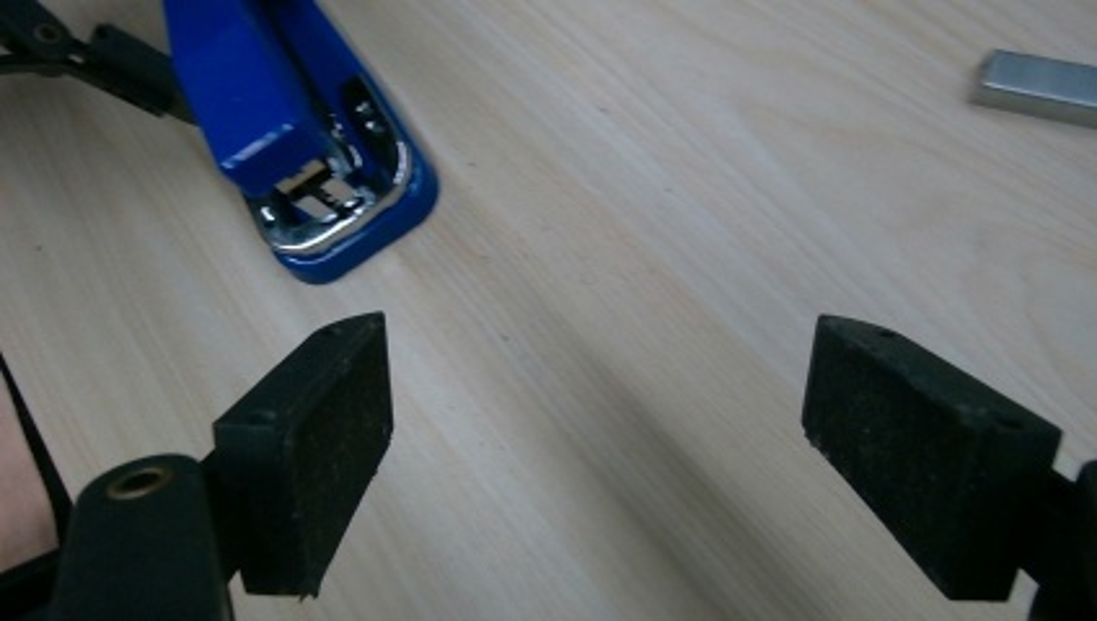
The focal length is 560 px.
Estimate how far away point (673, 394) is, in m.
0.155
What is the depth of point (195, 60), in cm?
14.7
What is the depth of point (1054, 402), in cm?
13.8
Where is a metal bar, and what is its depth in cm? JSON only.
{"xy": [1033, 86], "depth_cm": 15.1}
